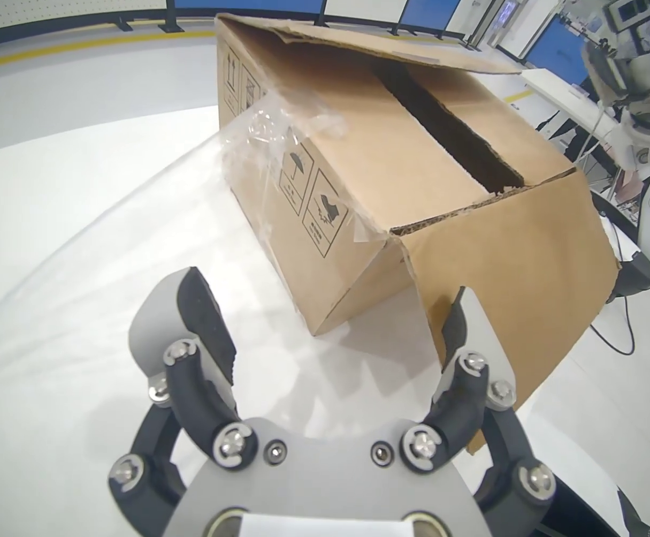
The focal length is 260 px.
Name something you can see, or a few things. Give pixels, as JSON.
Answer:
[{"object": "loose clear tape", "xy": [278, 125]}]

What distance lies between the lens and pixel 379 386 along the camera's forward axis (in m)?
0.246

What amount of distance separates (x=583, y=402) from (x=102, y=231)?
6.195 ft

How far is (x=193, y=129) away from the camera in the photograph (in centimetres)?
35.0

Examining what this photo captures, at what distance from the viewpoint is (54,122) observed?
102.3 cm

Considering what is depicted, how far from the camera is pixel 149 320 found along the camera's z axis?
8.2 cm

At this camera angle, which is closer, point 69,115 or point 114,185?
point 114,185

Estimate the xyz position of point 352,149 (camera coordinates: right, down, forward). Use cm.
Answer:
(1.6, -7.1, 15.2)

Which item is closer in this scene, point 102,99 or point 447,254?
point 447,254

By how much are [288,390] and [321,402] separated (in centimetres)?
3.1

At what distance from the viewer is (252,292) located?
0.259m

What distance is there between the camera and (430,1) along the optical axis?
304.5 centimetres

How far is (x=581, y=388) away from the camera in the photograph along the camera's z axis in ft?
3.872

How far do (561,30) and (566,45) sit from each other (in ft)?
0.934

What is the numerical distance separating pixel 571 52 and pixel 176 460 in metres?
7.005

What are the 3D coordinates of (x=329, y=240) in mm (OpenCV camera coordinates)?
(3, -18, 166)

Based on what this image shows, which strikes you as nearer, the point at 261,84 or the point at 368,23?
the point at 261,84

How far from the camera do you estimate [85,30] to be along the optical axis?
4.584 ft
